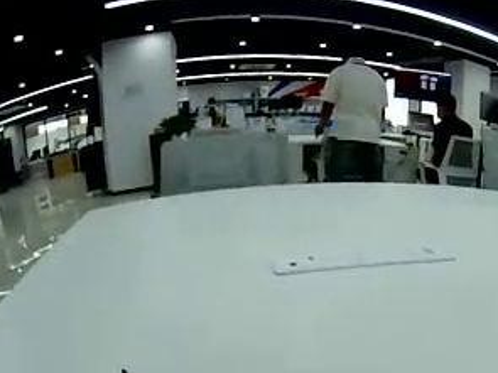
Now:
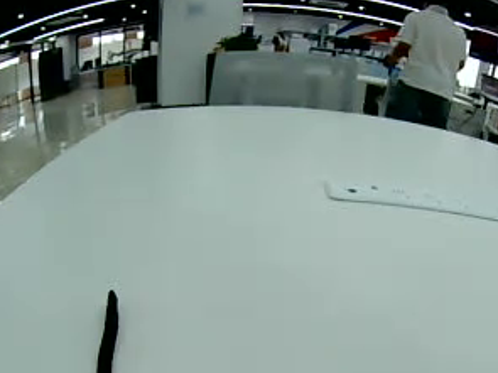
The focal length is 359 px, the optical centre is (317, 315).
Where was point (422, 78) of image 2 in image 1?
[353, 130]
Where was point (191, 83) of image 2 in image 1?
[138, 166]
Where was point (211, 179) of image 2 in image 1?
[180, 269]
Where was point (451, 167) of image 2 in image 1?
[381, 220]
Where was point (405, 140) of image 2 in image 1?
[340, 202]
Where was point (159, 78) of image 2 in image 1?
[107, 164]
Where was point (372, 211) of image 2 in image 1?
[313, 276]
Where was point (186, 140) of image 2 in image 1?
[150, 235]
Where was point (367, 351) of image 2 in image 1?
out of view
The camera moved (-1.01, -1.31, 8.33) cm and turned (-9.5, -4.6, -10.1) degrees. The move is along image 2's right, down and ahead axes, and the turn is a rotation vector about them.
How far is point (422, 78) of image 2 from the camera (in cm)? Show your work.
In image 1: (353, 130)
Lens distortion: too large to triangulate
Depth ≈ 217.4 cm
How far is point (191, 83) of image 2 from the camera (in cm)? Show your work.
In image 1: (138, 166)
Lens distortion: too large to triangulate
Depth ≈ 411.0 cm
